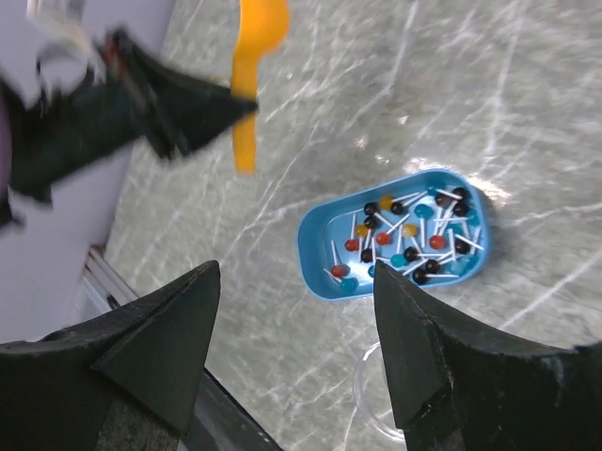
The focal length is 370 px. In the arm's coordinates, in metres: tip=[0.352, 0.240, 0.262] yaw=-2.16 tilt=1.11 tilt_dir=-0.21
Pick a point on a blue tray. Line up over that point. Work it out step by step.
Blue tray: pixel (324, 225)
Going straight down, the gripper lands at: (456, 265)
Gap right in the image ≈ -0.145 m
Gap up in the image ≈ 0.045 m
Image right, in the arm's axes = (cos(yaw), sin(yaw)) = (cos(-2.16), sin(-2.16)) = (-0.556, -0.831)
Image up, in the arm's axes = (-sin(yaw), cos(yaw)) = (0.831, -0.556)
Move = gap right × image right + gap up × image up = -0.145 × (-0.556, -0.831) + 0.045 × (0.831, -0.556) = (0.118, 0.095) m
New position = tip + move = (0.352, 0.240) + (0.118, 0.095) = (0.470, 0.335) m
Length of the move = √(0.118² + 0.095²) = 0.151 m
Already lined up (within 0.02 m)? 0.151 ≥ 0.02, so no
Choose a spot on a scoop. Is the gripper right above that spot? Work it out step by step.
Scoop: pixel (264, 18)
Going straight down, the gripper lands at: (456, 265)
Gap right in the image ≈ -0.098 m
Gap up in the image ≈ 0.198 m
Image right, in the arm's axes = (cos(yaw), sin(yaw)) = (cos(-2.16), sin(-2.16)) = (-0.556, -0.831)
Image up, in the arm's axes = (-sin(yaw), cos(yaw)) = (0.831, -0.556)
Move = gap right × image right + gap up × image up = -0.098 × (-0.556, -0.831) + 0.198 × (0.831, -0.556) = (0.219, -0.029) m
New position = tip + move = (0.352, 0.240) + (0.219, -0.029) = (0.571, 0.211) m
Length of the move = √(0.219² + (-0.029)²) = 0.221 m
Lined up (within 0.02 m)? 0.221 ≥ 0.02, so no
